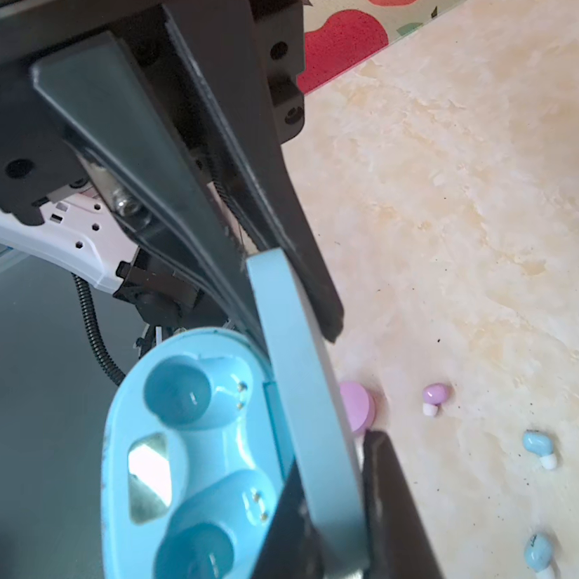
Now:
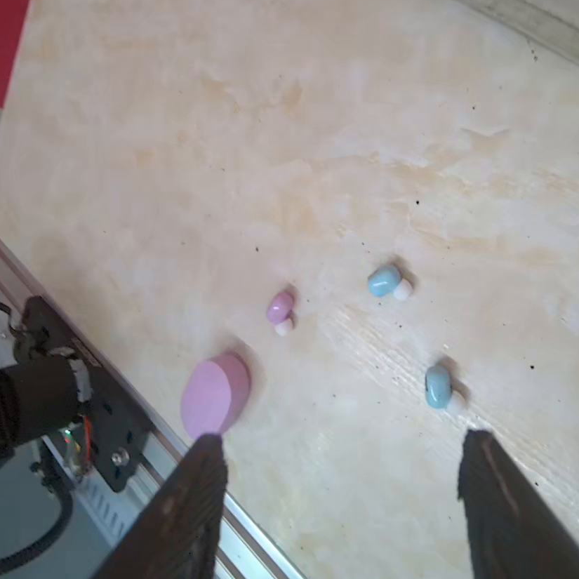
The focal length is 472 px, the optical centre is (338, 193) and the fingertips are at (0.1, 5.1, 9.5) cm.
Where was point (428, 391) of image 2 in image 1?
[530, 550]
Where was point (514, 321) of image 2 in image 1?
out of view
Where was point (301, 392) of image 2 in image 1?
[411, 465]
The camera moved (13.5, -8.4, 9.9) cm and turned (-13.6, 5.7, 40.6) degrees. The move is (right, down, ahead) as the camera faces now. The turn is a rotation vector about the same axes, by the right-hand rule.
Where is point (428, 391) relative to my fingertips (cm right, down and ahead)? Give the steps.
Same point in image 1: (530, 550)
Lens distortion: small, but non-square pixels can throw off triangulation
Depth by eye ~ 26.6 cm
Right of the camera ~ 5.1 cm
Down from the camera ~ 10.4 cm
Offset = (right, down, depth) - fingertips = (5.1, 10.4, 26.6) - (0.1, 5.1, 9.5) = (5.0, 5.3, 17.1) cm
Between the fingers? no
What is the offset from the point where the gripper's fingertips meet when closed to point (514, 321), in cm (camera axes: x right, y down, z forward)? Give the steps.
Same point in image 1: out of view, so can't triangulate
Depth by eye ~ 25.8 cm
Right of the camera ~ 9.7 cm
Down from the camera ~ 6.5 cm
Offset = (right, down, depth) - fingertips = (9.7, 6.5, 25.8) - (0.1, 5.1, 9.5) = (9.6, 1.4, 16.3) cm
Between the fingers? no
